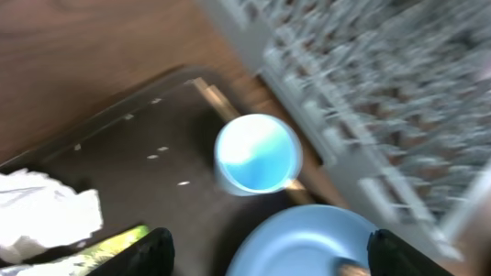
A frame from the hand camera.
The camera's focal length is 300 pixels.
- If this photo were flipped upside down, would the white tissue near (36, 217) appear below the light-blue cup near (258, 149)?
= no
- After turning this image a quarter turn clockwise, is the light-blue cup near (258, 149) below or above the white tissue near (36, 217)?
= below
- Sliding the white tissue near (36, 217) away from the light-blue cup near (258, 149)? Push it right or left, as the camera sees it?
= left
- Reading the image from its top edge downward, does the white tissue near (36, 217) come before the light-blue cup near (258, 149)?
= no
